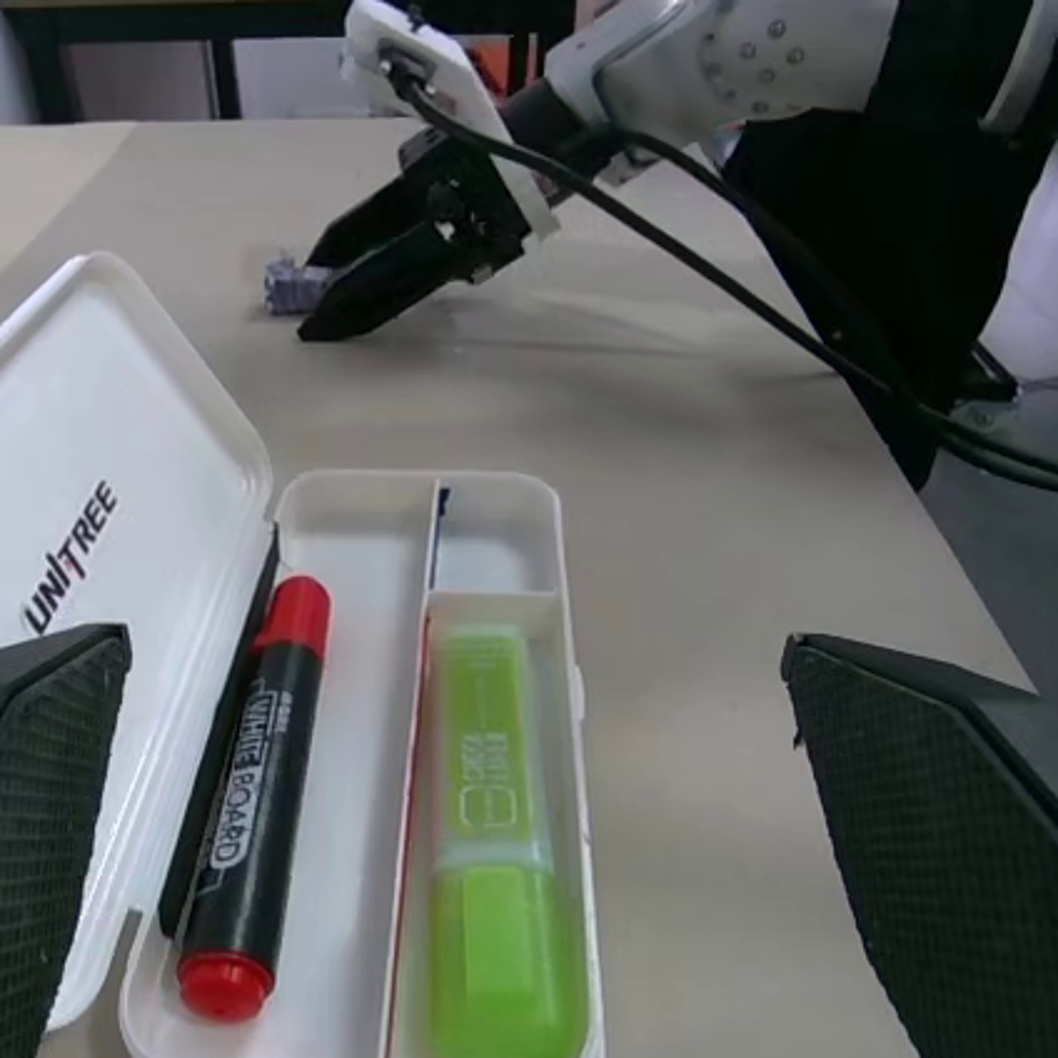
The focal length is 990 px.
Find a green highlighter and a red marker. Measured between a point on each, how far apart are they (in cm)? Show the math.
Green highlighter: at (502, 1014), depth ≈ 17.1 cm
Red marker: at (230, 944), depth ≈ 17.5 cm
Difference across the image ≈ 4.9 cm
Depth difference = 17.5 − 17.1 = 0.4 cm
Distance = √(difference across the image² + depth difference²) = √(4.9² + 0.4²) = 4.9 cm
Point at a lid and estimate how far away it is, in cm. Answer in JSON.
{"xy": [81, 477], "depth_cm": 21.1}
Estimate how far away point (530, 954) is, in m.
0.178
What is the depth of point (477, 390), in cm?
35.7
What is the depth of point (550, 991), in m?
0.174
